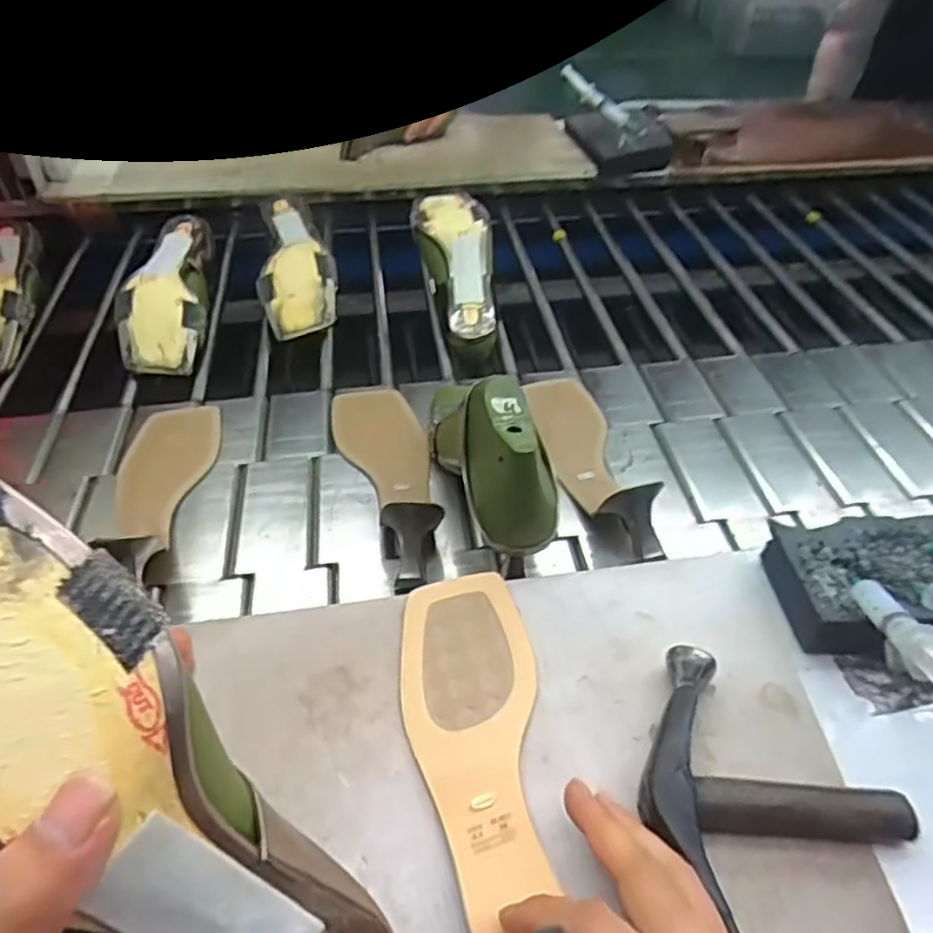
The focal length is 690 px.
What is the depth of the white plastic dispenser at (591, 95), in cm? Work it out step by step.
Endpoints: (560, 70), (628, 125)
Actual size ≈ 13.4 cm
Apparent size = √((628 - 560)² + (125 - 70)²) = 87 px
Distance from the camera = focal length × actual size / apparent size = 690 × 13.4 / 87 = 106.3 cm
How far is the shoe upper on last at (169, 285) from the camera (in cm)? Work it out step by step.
Endpoints: (181, 214), (172, 376)
Actual size ≈ 17.8 cm
Apparent size = √((181 - 172)² + (376 - 214)²) = 162 px
Distance from the camera = focal length × actual size / apparent size = 690 × 17.8 / 162 = 75.8 cm
